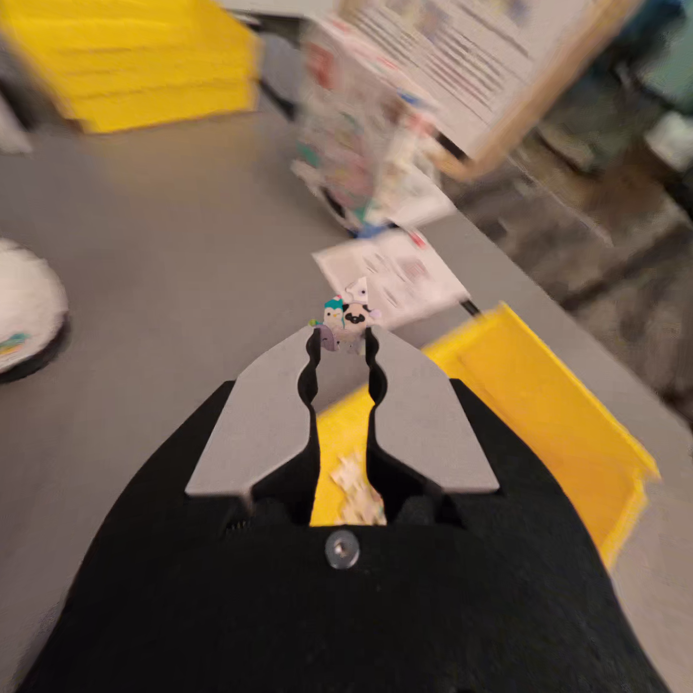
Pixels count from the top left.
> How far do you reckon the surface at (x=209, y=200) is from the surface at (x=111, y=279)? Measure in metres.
roughly 0.181 metres
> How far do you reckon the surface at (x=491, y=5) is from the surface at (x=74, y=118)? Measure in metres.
roughly 0.543 metres
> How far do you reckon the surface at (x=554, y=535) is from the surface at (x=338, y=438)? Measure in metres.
roughly 0.273 metres
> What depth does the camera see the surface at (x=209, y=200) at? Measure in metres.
0.431 metres or so.
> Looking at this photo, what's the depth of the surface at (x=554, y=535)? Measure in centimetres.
Estimated at 5.6 centimetres.
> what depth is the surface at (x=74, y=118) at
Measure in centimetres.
Roughly 40.0 centimetres.
